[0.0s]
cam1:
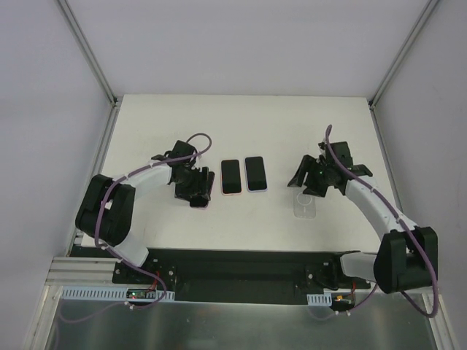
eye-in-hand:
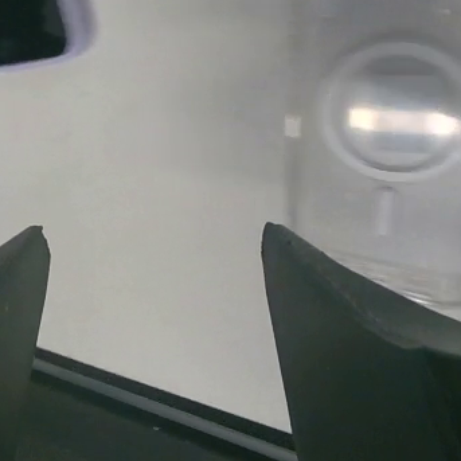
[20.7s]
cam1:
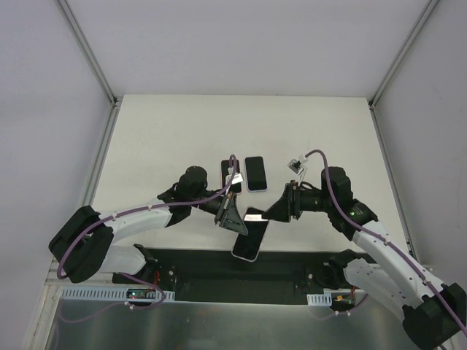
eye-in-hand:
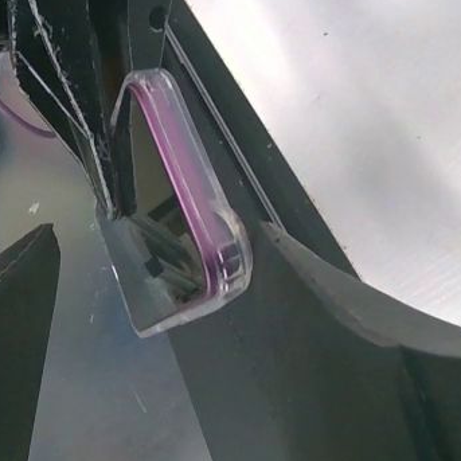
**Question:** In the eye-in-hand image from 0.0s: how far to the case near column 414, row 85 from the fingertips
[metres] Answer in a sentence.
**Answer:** The gap from the gripper tips to the case near column 414, row 85 is around 0.109m.

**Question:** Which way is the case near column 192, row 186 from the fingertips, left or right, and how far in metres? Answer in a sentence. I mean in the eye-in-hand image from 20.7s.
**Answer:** Centering the tool tip on the case near column 192, row 186 calls for a sideways translation of 0.011m to the right.

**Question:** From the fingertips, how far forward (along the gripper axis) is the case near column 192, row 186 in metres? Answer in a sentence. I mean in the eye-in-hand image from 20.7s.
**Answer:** Only counting the approach direction, the case near column 192, row 186 is forward of the fingertip plane by 0.010m.

